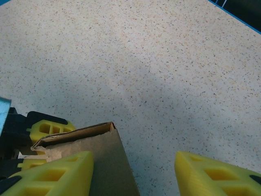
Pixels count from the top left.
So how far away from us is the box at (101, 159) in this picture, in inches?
Somewhere near 3.9 in.

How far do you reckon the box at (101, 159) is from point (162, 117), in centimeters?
Somewhere around 18.3 cm.

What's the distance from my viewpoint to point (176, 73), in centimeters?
29.6 cm from the camera.

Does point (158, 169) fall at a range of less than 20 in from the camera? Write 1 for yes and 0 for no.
1

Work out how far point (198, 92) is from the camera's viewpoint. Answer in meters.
Its depth is about 0.279 m.

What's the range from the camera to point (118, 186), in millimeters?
The depth is 94 mm.

